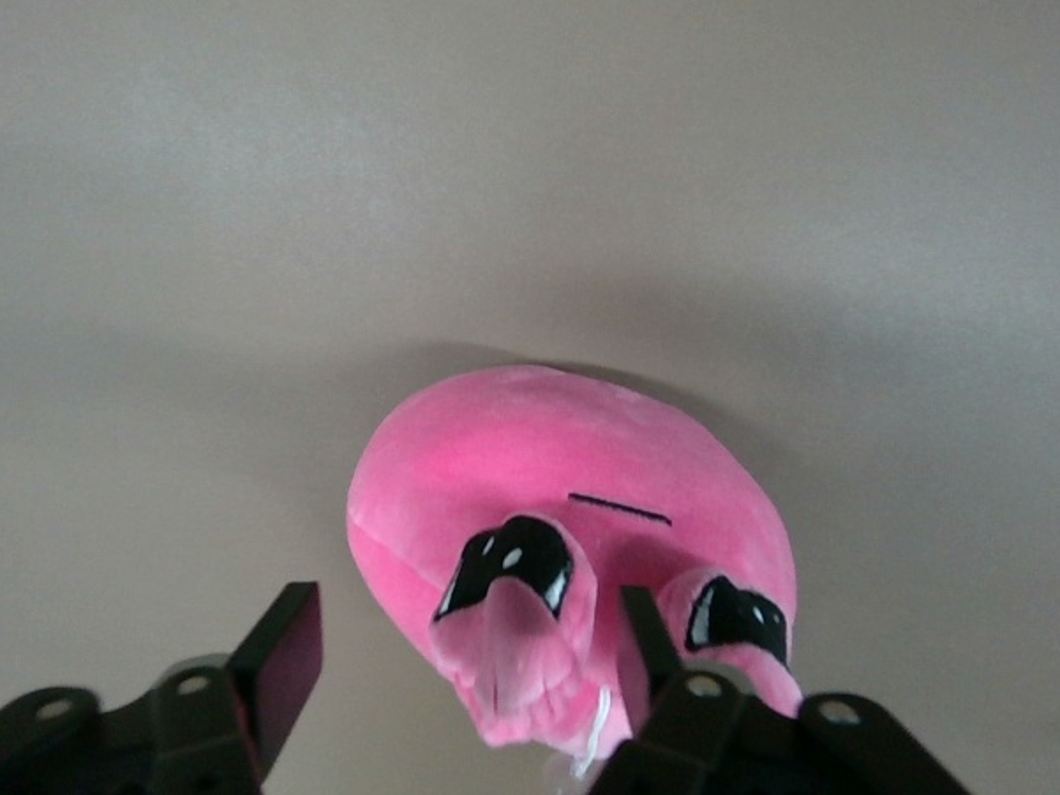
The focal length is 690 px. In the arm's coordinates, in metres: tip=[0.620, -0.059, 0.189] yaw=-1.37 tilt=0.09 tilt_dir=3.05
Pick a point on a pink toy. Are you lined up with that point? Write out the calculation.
Pink toy: pixel (542, 480)
Going straight down, the gripper lands at: (474, 591)
Offset right in the picture ≈ 0.020 m
Offset up in the picture ≈ 0.016 m
Picture right, in the arm's axes = (cos(yaw), sin(yaw)) = (cos(-1.37), sin(-1.37)) = (0.199, -0.980)
Picture up, in the arm's axes = (-sin(yaw), cos(yaw)) = (0.980, 0.199)
Move = offset right * picture right + offset up * picture up = 0.020 * (0.199, -0.980) + 0.016 * (0.980, 0.199) = (0.020, -0.016) m
Goal = tip + move = (0.620, -0.059) + (0.020, -0.016) = (0.640, -0.075) m
Length of the move = sqrt(0.020^2 + (-0.016)^2) = 0.026 m
Lined up (within 0.02 m)? 0.026 >= 0.02, so no
